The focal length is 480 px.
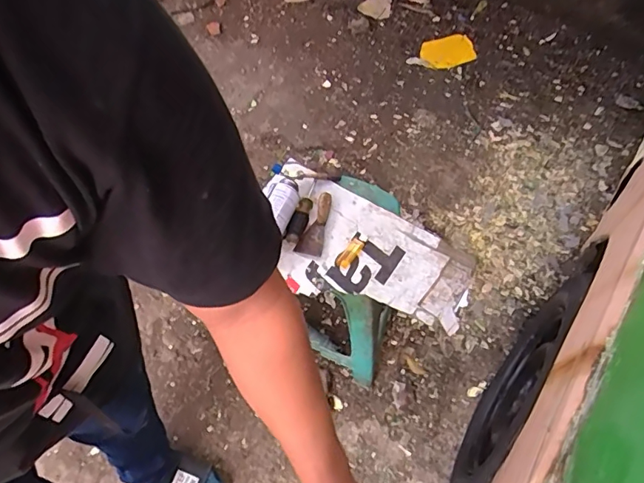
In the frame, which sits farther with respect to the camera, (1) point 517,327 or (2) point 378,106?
(2) point 378,106

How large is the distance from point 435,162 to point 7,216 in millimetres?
1411

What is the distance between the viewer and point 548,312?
107.5 centimetres

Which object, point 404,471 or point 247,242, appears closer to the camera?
point 247,242

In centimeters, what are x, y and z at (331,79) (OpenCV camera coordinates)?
(3.3, -56.6, 166.9)

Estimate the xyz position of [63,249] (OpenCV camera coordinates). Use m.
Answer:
(-0.136, 0.004, 0.253)

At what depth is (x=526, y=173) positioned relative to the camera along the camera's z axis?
4.964ft

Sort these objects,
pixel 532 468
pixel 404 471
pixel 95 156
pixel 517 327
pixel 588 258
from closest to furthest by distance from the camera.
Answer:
pixel 95 156 → pixel 532 468 → pixel 588 258 → pixel 404 471 → pixel 517 327

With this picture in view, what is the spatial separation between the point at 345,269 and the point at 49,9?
2.506 ft

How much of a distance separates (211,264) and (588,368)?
1.500 ft

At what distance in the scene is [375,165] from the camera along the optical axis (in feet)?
5.00

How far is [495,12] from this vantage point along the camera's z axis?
1.78 metres

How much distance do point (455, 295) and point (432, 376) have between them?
46.1 cm

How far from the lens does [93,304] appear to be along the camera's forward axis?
1.474ft

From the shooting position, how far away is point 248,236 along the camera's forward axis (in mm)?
351

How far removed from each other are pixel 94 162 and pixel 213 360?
3.767ft

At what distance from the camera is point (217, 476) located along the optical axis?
3.792 feet

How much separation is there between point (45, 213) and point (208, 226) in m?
0.10

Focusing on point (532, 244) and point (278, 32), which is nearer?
point (532, 244)

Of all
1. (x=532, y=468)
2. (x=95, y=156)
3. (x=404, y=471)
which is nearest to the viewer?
(x=95, y=156)

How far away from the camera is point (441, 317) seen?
84.8cm

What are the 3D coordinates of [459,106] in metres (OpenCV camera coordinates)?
(0.468, -0.460, 1.641)

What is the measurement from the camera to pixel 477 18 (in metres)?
1.87
